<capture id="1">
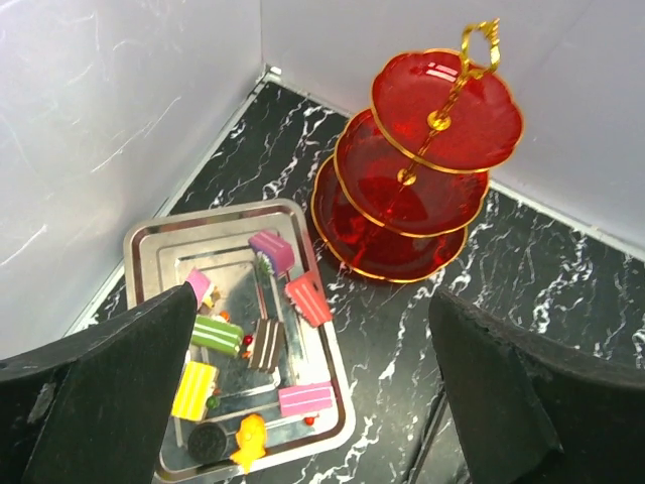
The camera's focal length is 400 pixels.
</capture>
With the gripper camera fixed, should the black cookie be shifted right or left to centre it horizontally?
right
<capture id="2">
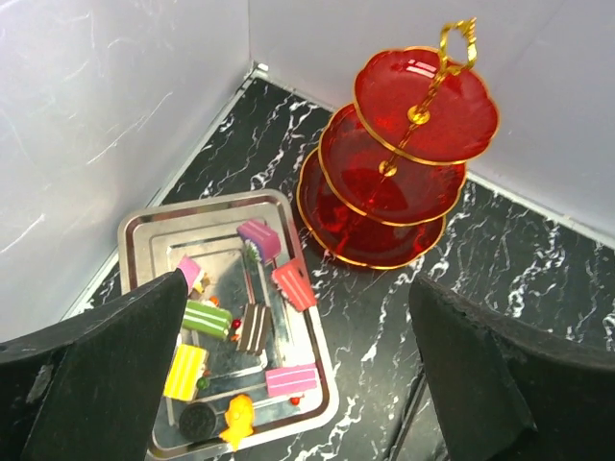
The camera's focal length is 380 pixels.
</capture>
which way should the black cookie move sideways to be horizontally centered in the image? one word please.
right
